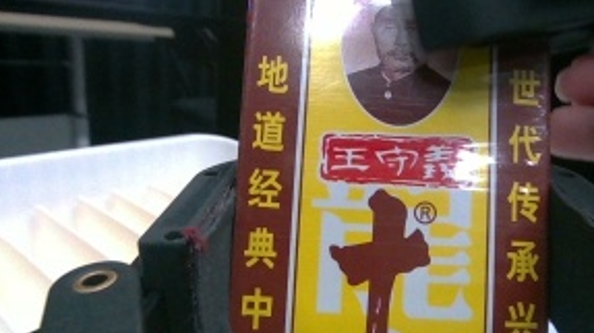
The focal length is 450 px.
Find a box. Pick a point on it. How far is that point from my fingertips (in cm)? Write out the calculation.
Where the fingertips would meet: pixel (381, 186), depth ≈ 11.2 cm
Box: pixel (392, 325), depth ≈ 7.5 cm
Forward = object depth - fingertip depth = 7.5 - 11.2 = -3.7 cm
Right of the fingertips ≈ -0.1 cm
Down from the fingertips ≈ 2.3 cm
Straight-line distance = √(forward² + right² + down²) = √((-3.7)² + (-0.1)² + 2.3²) = 4.4 cm
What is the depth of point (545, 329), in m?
0.074
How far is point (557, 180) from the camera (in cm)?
7.9
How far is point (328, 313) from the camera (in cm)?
7.5
